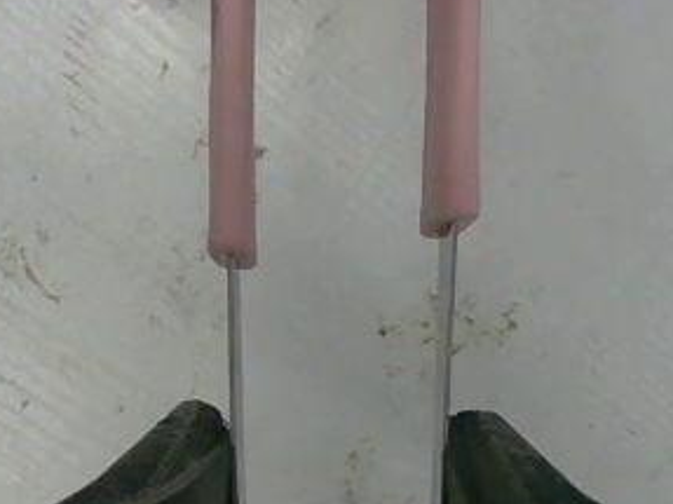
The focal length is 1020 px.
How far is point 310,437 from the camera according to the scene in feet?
0.88

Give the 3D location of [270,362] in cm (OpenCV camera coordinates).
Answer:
(-1.7, 2.9, 26.5)

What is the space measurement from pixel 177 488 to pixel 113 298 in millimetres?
160

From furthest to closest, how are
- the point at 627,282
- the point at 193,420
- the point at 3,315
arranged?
the point at 627,282
the point at 3,315
the point at 193,420

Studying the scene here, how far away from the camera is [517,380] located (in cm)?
27.4

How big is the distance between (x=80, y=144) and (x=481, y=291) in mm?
109

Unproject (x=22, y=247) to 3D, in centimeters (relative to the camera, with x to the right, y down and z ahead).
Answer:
(-7.7, -0.1, 25.3)

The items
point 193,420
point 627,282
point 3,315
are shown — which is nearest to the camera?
point 193,420

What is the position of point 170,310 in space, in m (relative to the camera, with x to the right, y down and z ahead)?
(-0.042, 0.015, 0.260)

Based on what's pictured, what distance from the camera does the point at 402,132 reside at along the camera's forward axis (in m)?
0.26

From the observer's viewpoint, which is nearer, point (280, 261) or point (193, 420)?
point (193, 420)

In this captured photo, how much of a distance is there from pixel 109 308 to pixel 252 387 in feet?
0.14

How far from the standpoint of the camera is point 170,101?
0.833 ft

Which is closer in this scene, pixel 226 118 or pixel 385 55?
pixel 226 118

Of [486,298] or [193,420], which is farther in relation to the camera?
[486,298]

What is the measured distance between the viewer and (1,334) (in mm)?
254

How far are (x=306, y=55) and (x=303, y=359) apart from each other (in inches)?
3.06

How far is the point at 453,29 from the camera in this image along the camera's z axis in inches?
5.63

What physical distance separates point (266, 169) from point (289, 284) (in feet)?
0.10

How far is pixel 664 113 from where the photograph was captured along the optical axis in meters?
0.27

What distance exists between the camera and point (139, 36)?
25.1 cm

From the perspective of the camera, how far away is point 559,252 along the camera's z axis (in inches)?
10.71

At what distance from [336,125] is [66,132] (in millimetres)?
67
